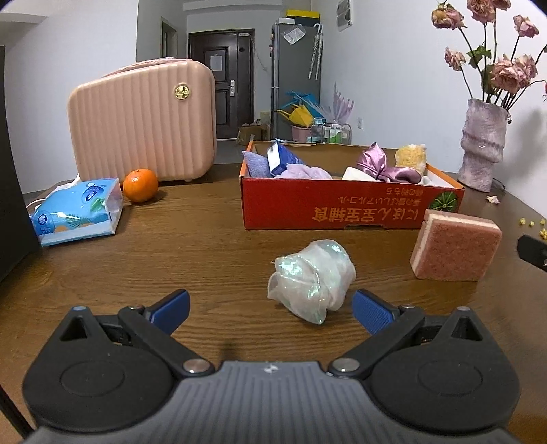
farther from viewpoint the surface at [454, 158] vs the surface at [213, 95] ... The surface at [454, 158].
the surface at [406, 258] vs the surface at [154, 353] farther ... The surface at [406, 258].
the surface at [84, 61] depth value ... 1749 millimeters.
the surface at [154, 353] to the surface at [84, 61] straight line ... 3209 millimeters.
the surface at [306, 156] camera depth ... 506 millimeters.
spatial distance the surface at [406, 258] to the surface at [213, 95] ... 451 millimeters.
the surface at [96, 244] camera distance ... 293 millimeters.
